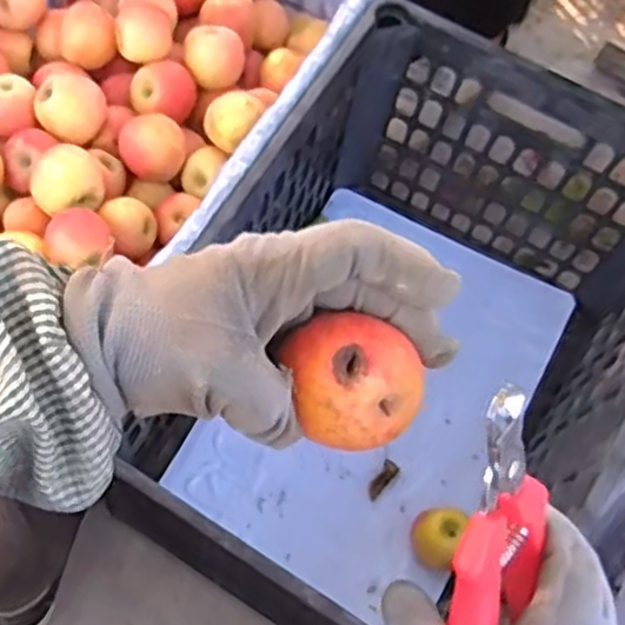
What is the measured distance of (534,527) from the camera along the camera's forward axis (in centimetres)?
32.5

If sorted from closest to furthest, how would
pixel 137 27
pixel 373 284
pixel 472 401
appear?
pixel 373 284
pixel 137 27
pixel 472 401

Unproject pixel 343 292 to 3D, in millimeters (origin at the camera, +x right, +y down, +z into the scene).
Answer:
(11, -7, 323)

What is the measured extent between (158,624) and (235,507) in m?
0.14

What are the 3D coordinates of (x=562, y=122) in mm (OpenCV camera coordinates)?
(211, -163, 756)

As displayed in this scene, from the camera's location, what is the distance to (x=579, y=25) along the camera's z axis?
1.14 meters

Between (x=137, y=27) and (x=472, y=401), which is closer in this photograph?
(x=137, y=27)

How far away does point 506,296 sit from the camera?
37.45 inches

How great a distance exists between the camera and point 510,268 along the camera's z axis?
3.174 ft

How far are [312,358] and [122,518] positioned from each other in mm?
541

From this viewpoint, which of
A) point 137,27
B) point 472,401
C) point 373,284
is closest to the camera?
point 373,284

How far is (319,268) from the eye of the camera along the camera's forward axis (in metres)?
0.30

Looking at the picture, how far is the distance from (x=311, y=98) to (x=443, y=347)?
1.370 ft

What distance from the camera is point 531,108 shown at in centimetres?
75.7

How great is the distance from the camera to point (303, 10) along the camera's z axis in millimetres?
890

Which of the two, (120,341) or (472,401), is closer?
(120,341)

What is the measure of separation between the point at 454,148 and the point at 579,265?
0.619 ft

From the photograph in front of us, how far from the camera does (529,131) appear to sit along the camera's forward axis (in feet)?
2.58

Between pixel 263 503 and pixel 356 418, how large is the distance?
0.52m

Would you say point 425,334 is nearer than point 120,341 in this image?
No

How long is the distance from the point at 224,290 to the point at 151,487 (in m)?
0.30

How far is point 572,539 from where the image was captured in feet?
1.07

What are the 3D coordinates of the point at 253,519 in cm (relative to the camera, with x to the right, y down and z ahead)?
(-6.0, 20.6, 79.3)
